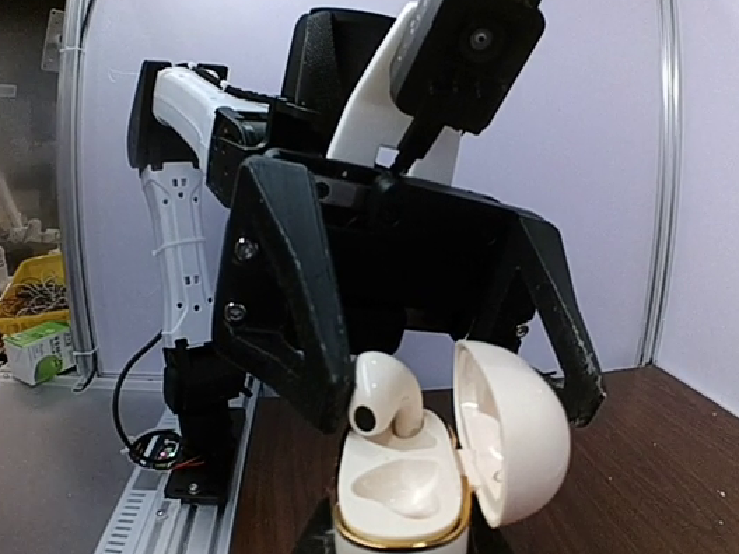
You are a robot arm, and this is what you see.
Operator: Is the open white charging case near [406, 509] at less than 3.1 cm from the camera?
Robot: no
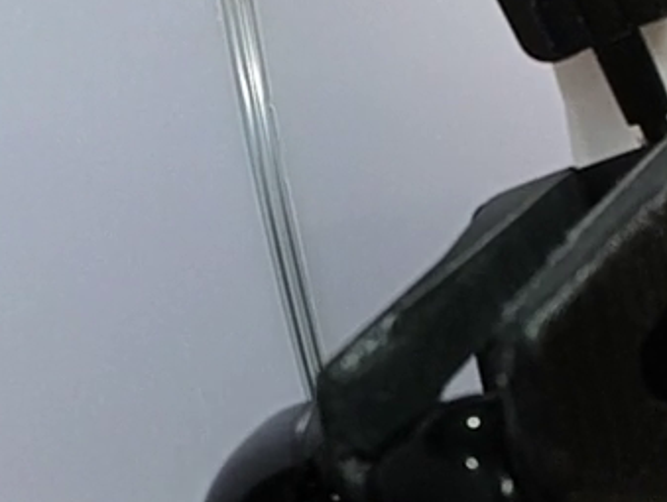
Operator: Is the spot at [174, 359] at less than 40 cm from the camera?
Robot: no
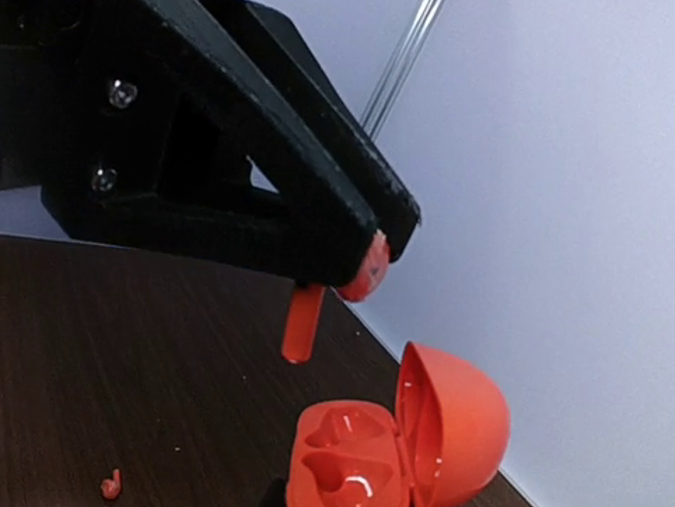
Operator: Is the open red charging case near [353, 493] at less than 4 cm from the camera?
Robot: no
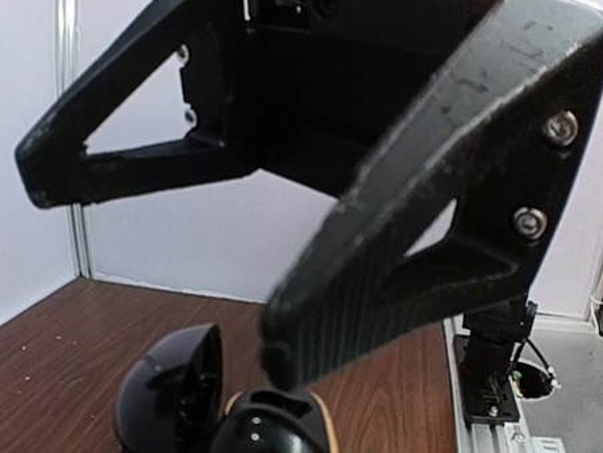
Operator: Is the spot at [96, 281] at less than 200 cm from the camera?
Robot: yes
